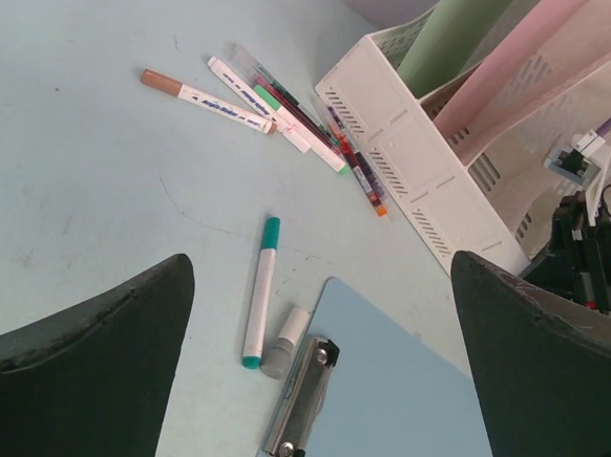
- If rows were numbered upward starting from the bottom edge, which of the metal clip located at <298, 409> or the pen located at <153, 79> would be in a lower-numbered row?
- The metal clip
- If you cut the photo vertically between the pen located at <153, 79> and the metal clip located at <298, 409>, would the metal clip located at <298, 409> be on the right-hand piece?
- Yes
- If I put my fingers on the left side of the pen located at <153, 79>, from the camera's view, are they between the pen located at <153, 79> and the metal clip located at <298, 409>?
- No
